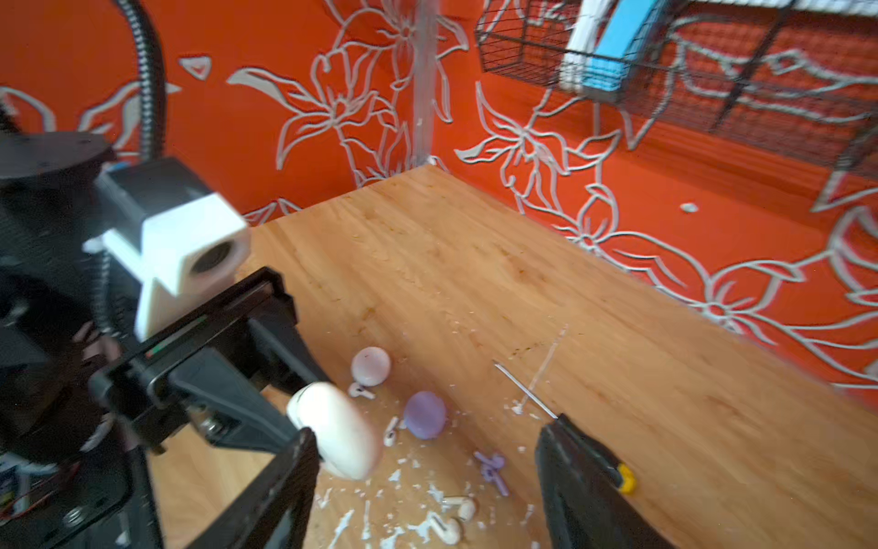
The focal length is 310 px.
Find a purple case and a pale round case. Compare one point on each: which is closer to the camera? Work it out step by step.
Purple case: pixel (425, 421), depth: about 34.9 cm
Pale round case: pixel (371, 365), depth: about 39.5 cm
Depths: 34.9 < 39.5
Answer: purple case
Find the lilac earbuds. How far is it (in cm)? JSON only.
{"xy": [494, 468], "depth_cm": 33.2}
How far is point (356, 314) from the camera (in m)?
0.477
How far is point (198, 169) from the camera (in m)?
0.563
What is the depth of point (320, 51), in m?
0.606
